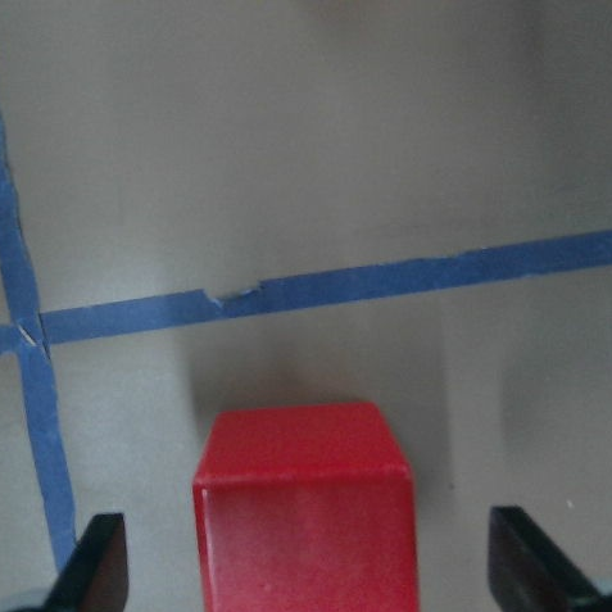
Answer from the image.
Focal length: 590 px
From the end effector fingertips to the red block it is 35 millimeters.
